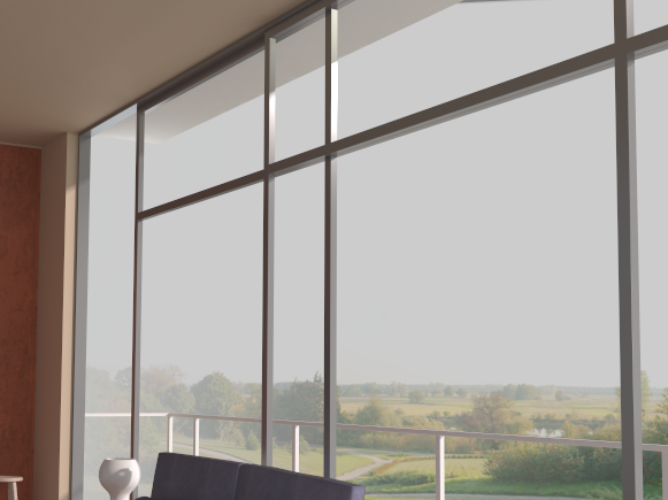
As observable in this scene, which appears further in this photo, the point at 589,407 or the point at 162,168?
the point at 162,168

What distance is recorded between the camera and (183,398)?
2413 centimetres

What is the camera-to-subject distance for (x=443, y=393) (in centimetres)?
2367

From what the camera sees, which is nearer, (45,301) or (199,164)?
(45,301)

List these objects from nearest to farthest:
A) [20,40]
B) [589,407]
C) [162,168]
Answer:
[20,40] < [589,407] < [162,168]

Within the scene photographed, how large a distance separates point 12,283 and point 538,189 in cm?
1802

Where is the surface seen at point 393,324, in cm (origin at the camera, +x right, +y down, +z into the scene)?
(138, 175, 2397)

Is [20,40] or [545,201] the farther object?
[545,201]

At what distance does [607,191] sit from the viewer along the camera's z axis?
2399cm

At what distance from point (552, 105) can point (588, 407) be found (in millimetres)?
6986

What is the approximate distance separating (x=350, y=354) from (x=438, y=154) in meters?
5.14

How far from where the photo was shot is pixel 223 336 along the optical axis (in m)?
24.3

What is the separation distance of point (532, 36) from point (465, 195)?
4.05 m

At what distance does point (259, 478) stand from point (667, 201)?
2119 cm

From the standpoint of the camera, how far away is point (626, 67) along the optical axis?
134 inches

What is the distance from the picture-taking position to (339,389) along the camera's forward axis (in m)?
23.9

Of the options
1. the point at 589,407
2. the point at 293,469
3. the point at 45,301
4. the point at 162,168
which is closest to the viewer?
the point at 293,469

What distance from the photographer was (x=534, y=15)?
81.0 ft

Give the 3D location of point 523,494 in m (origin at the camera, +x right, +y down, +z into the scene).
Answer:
(4.27, 5.54, 23.24)

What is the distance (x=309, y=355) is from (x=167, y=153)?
240 inches

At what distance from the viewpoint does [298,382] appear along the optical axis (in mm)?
23971

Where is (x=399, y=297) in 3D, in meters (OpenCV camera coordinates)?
(1.52, 1.11, 24.05)

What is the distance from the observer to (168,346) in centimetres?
2433
